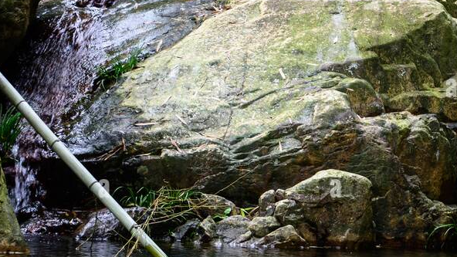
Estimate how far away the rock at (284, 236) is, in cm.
591.4
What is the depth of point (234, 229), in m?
6.070
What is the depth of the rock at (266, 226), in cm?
597.7
